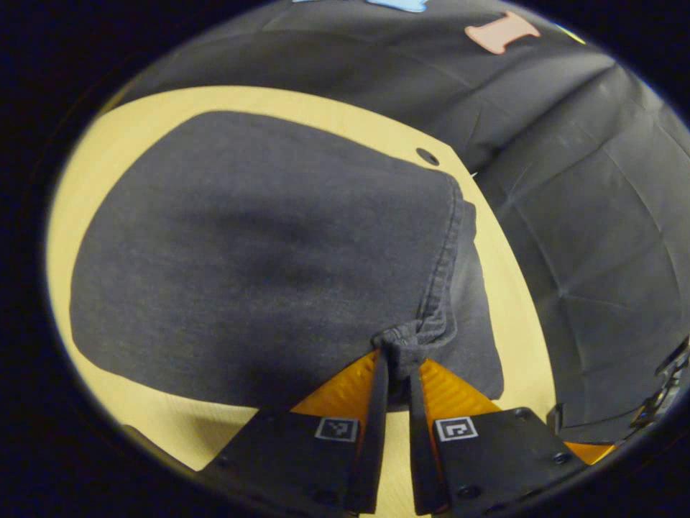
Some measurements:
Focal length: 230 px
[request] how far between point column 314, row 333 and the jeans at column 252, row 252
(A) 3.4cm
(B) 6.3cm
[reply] (B)
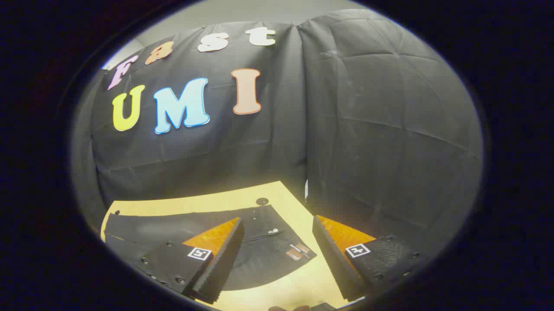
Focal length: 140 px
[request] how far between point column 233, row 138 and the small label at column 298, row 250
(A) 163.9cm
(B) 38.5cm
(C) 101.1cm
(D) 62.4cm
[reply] (D)
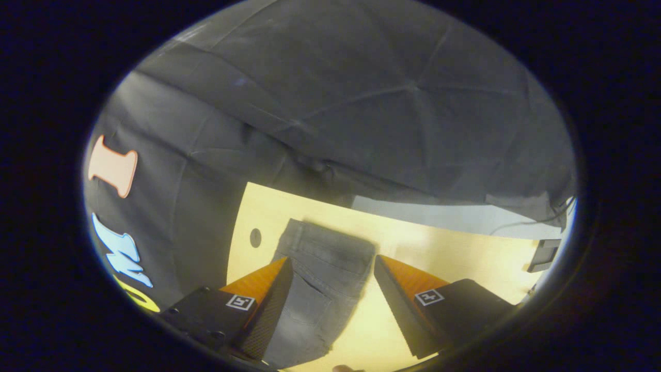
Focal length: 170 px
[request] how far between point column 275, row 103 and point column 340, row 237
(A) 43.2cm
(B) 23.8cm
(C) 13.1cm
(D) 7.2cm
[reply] (A)
